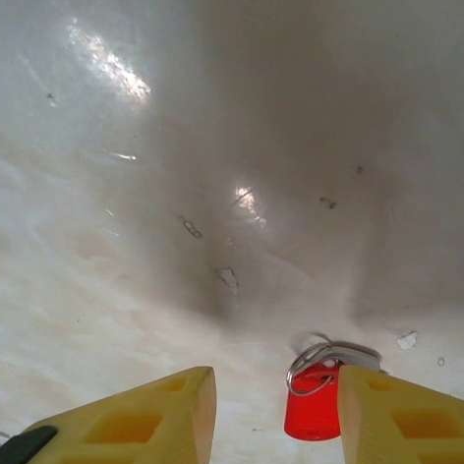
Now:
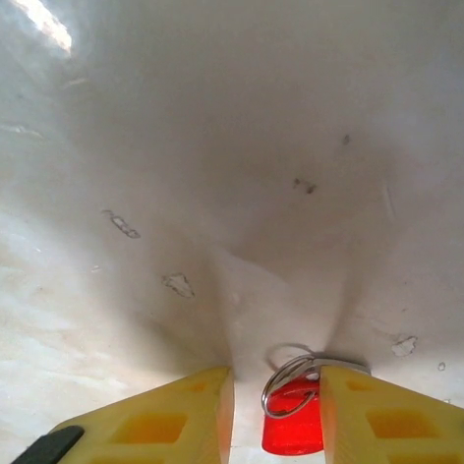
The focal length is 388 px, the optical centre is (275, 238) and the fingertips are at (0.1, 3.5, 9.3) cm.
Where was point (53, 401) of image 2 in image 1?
[114, 374]
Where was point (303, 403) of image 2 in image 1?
[319, 387]
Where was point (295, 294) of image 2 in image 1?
[317, 289]
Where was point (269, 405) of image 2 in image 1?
[292, 388]
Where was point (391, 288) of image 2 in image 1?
[395, 287]
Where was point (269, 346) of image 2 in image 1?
[294, 333]
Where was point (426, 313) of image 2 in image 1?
[424, 310]
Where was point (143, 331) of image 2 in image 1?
[195, 315]
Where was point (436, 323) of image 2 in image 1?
[434, 321]
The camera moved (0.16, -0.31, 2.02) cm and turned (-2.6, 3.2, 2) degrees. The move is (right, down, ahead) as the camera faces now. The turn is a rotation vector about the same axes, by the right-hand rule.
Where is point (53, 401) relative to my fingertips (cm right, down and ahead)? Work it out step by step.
Match in image 1: (114, 374)
Lens distortion: small
Without the rotation = (114, 374) rotated by (2.6, -3.2, -2) degrees = (95, 364)
Shift in x = 95 − 53 = 42 px
Pixels from centre = 95 − 275 = -180 px
Depth = (focal length × move right − pixels from centre × move ahead) / shift = (388 × 0.16 − (-180) × 2.02) / 42 = (62.08 − (-363.6)) / 42 = 425.68 / 42 = 10.1 cm
Right of the camera = (x − centre x) × depth / focal length = (53 − 275) × 10.1 / 388 = -5.8 cm
Down from the camera = (y − centre y) × depth / focal length = (401 − 238) × 10.1 / 388 = 4.2 cm
From the fingertips = (right, down, depth) − fingertips = (-5.8, 4.2, 10.1) − (0.1, 3.5, 9.3) = (-5.9, 0.7, 0.8) cm
Is that point where the fingertips would close? no
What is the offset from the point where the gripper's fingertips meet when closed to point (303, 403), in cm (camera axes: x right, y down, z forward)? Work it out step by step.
Match in image 1: (319, 387)
Lens distortion: small
Without the rotation = (319, 387) rotated by (2.6, -3.2, -2) degrees = (301, 365)
Shift in y = 365 − 403 = -38 px
Pixels from centre = 365 − 238 = 127 px
Depth = (focal length × move down − pixels from centre × move ahead) / shift = (388 × (-0.31) − 127 × 2.02) / (-38) = (-120.28 − 256.54) / (-38) = -376.82 / (-38) = 9.9 cm
Right of the camera = (x − centre x) × depth / focal length = (303 − 275) × 9.9 / 388 = 0.7 cm
Down from the camera = (y − centre y) × depth / focal length = (403 − 238) × 9.9 / 388 = 4.2 cm
From the fingertips = (right, down, depth) − fingertips = (0.7, 4.2, 9.9) − (0.1, 3.5, 9.3) = (0.6, 0.7, 0.6) cm
Is that point where the fingertips would close? yes
